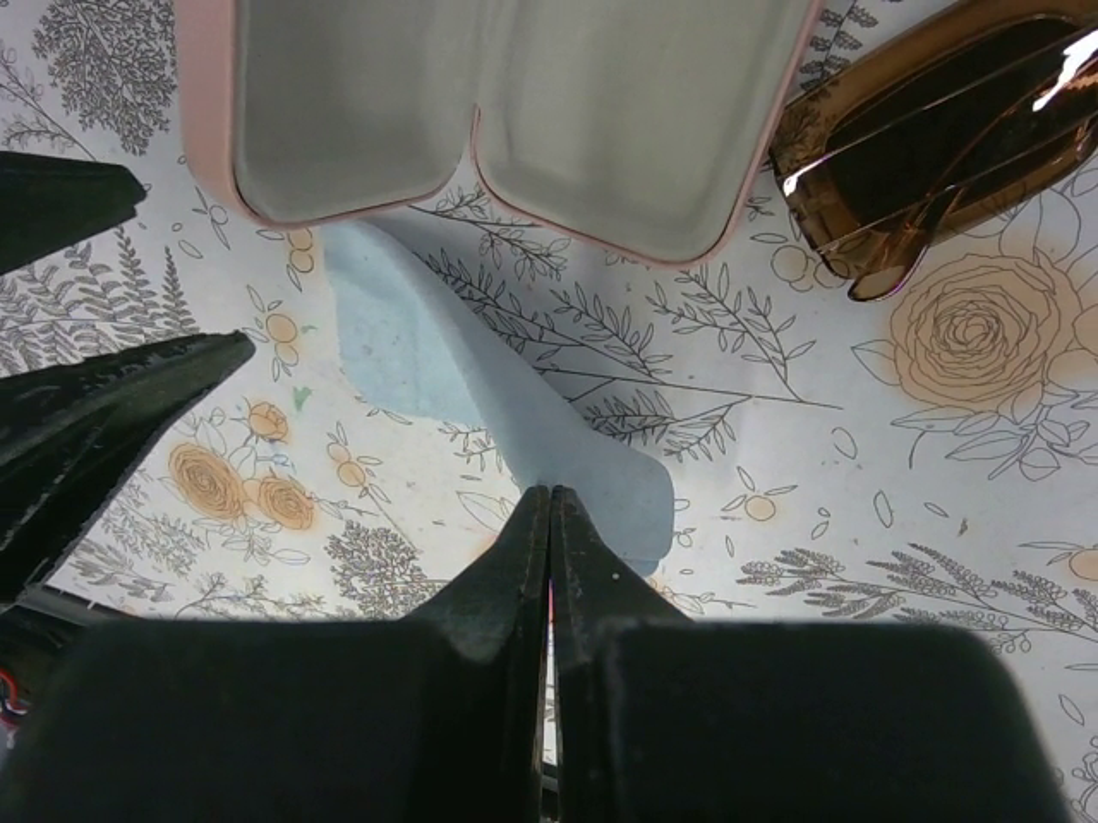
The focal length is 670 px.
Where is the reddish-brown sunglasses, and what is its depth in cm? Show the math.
Pixel: (934, 146)
Edges: (897, 38), (1010, 208)
Span in the image = sqrt((1010 - 897)^2 + (208 - 38)^2) = 204 px
Real span ≈ 4.4 cm
Depth = focal length * real span / span in the image = 670 * 4.4 / 204 = 14.5 cm
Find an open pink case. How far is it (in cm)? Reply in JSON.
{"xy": [498, 103], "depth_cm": 17.6}
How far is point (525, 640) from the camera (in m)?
0.07
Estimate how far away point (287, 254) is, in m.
0.22
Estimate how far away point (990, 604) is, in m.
0.20
